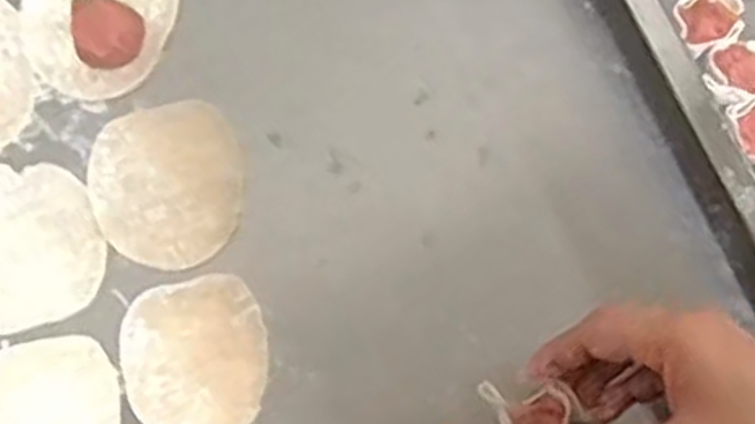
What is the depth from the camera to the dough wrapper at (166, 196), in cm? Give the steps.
Opposite edges: (168, 104), (168, 272)
Actual size across the line of sight ≈ 8.4 cm
Apparent size = 272 - 104 = 168 px
Focal length ≈ 1030 px
Depth = focal length · actual size / apparent size = 1030 · 8.4 / 168 = 51.5 cm
